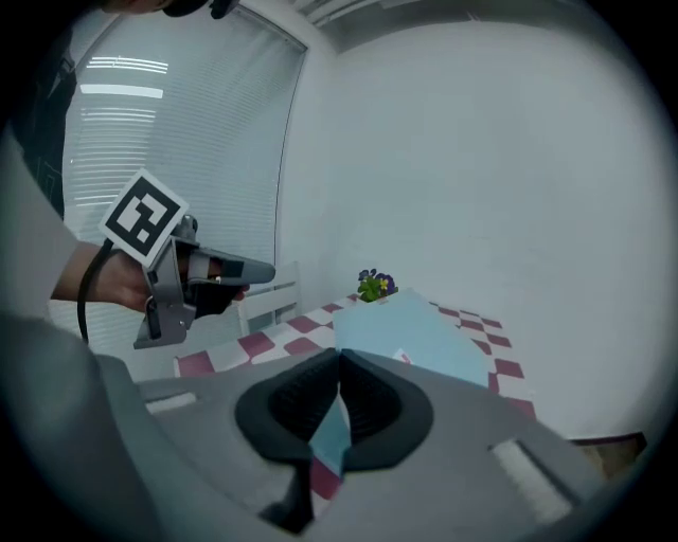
[INFO] range to the spot at [433, 272]: 632 mm
[INFO] the spot at [427, 222]-to-spot at [326, 218] depth gap: 325 mm
[INFO] measured distance the spot at [385, 221] to the spot at [427, 222]: 198 mm
[INFO] the spot at [381, 178] camera distance: 710 mm
[INFO] measured distance the spot at [326, 218] to the spot at [381, 178]: 396 mm
[INFO] depth reading for the spot at [385, 221]: 737 mm
[INFO] the spot at [286, 306] to the spot at [275, 330] straight line: 549 mm
